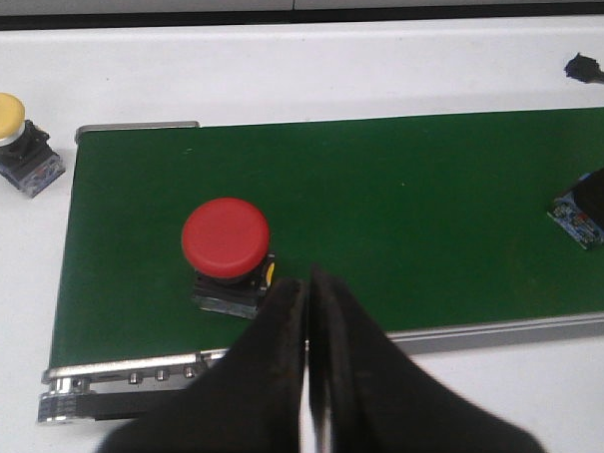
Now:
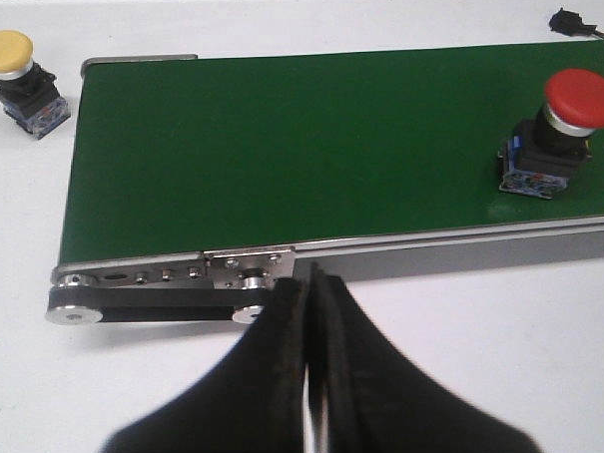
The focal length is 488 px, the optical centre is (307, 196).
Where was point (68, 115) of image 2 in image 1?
[63, 170]
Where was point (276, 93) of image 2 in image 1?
[279, 164]
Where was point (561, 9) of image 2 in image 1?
[578, 54]
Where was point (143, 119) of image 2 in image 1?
[140, 195]
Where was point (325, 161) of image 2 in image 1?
[331, 244]
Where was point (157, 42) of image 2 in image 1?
[156, 86]
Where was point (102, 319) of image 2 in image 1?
[96, 420]
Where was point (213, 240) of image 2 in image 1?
[211, 339]
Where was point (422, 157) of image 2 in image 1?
[432, 241]
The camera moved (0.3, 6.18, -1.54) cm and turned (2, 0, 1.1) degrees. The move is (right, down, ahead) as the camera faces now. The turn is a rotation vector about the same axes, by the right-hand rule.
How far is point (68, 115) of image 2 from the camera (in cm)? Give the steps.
Same point in image 1: (63, 170)
Lens distortion: small
Without the rotation = (63, 170) rotated by (-2, 0, -1.1) degrees = (63, 192)
Parallax in y = 192 - 115 = 77 px
Pixels from centre = 192 - 196 = -4 px
Depth = (focal length × move down - pixels from centre × move ahead) / parallax = (488 × 6.18 - (-4) × (-1.54)) / 77 = (3015.84 - 6.16) / 77 = 3009.68 / 77 = 39.1 cm
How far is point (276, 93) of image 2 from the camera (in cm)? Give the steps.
Same point in image 1: (279, 164)
Lens distortion: small
Without the rotation = (279, 164) rotated by (-2, 0, -1.1) degrees = (279, 182)
Parallax in y = 182 - 93 = 89 px
Pixels from centre = 182 - 196 = -14 px
Depth = (focal length × move down - pixels from centre × move ahead) / parallax = (488 × 6.18 - (-14) × (-1.54)) / 89 = (3015.84 - 21.56) / 89 = 2994.28 / 89 = 33.6 cm
